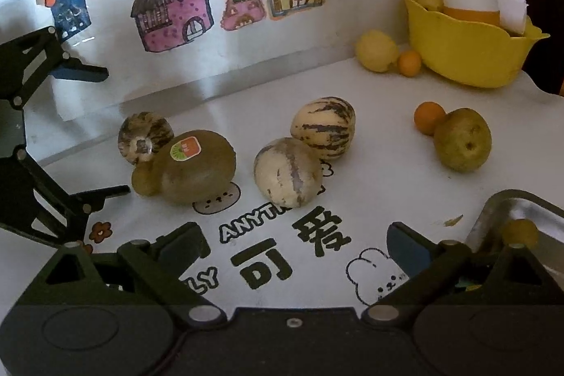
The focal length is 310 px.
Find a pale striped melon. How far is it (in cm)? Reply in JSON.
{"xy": [287, 170], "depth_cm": 20.1}
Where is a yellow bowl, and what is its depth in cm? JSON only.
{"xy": [475, 54], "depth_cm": 30.0}
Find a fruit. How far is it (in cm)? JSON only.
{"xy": [462, 138], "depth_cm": 21.2}
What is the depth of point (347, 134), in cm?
23.2
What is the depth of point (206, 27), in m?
0.277
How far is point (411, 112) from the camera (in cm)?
31.2
